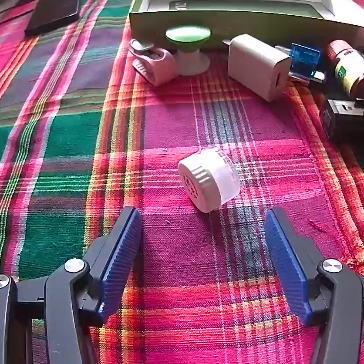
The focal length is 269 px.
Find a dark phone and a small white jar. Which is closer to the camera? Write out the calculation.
Dark phone: pixel (53, 12), depth ≈ 28.8 cm
Small white jar: pixel (208, 180), depth ≈ 11.1 cm
Compare the depths: 11.1 < 28.8
Closer to the camera: small white jar
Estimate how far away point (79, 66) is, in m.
0.21
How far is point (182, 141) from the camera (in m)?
0.16
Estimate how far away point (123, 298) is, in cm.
10.0
